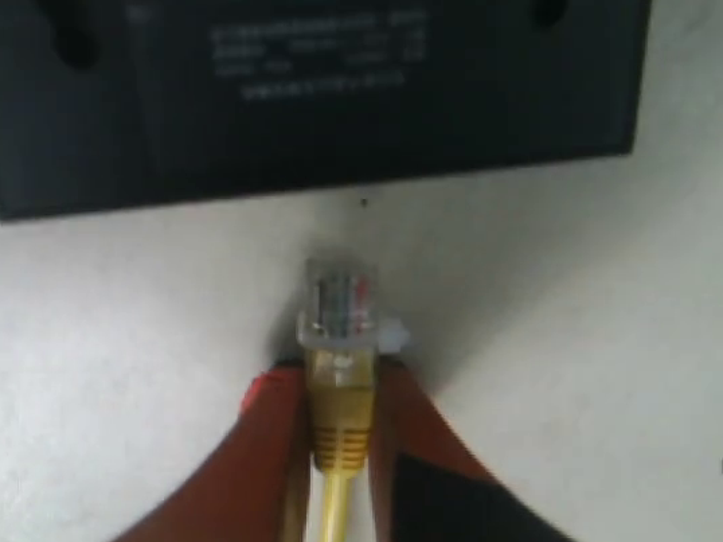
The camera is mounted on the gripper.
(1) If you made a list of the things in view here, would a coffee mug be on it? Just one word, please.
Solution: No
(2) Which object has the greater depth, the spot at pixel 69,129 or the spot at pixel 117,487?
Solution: the spot at pixel 117,487
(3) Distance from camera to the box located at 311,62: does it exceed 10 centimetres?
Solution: no
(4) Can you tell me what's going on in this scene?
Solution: A yellow cable with a clear plastic plug is held between reddish gripper fingers above a pale surface. Across the top of the view is a black box with blurry pale printing on it.
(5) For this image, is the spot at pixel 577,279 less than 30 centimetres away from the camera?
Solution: yes
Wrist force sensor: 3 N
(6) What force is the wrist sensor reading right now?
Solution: The wrist force sensor reads 3 N.
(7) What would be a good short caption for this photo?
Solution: Gripping a yellow cable's clear plug
